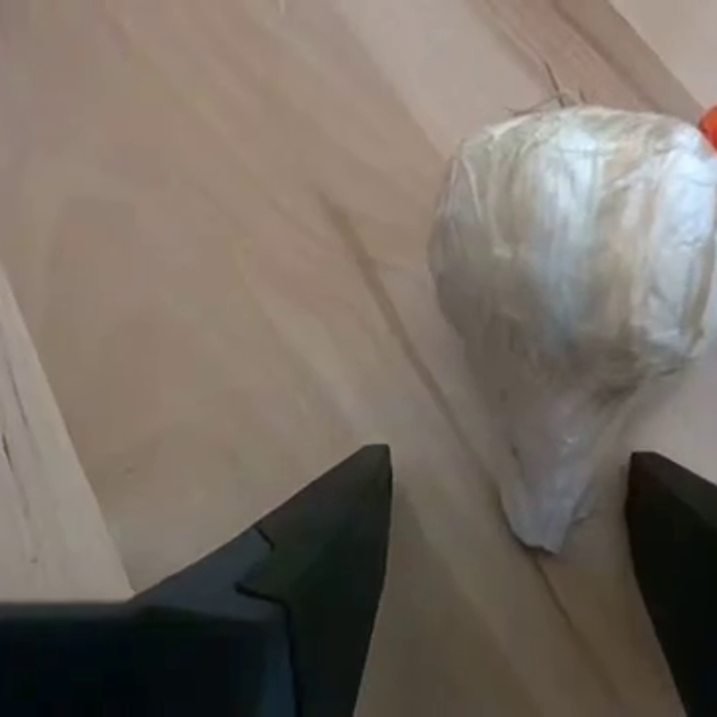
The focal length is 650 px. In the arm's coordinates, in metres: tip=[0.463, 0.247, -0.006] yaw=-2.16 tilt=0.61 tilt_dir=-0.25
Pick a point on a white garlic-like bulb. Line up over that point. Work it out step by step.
White garlic-like bulb: at (592, 261)
Spot straight below the gripper: (518, 472)
Offset right in the image ~ 0.014 m
Offset up in the image ~ 0.021 m
Image right, in the arm's axes = (cos(yaw), sin(yaw)) = (cos(-2.16), sin(-2.16)) = (-0.556, -0.831)
Image up, in the arm's axes = (-sin(yaw), cos(yaw)) = (0.831, -0.556)
Move = offset right * image right + offset up * image up = 0.014 * (-0.556, -0.831) + 0.021 * (0.831, -0.556) = (0.010, -0.023) m
Target = tip + move = (0.463, 0.247) + (0.010, -0.023) = (0.473, 0.224) m
Length of the move = sqrt(0.010**2 + (-0.023)**2) = 0.025 m
Lined up to begin with (within 0.02 m)? 0.025 >= 0.02, so no
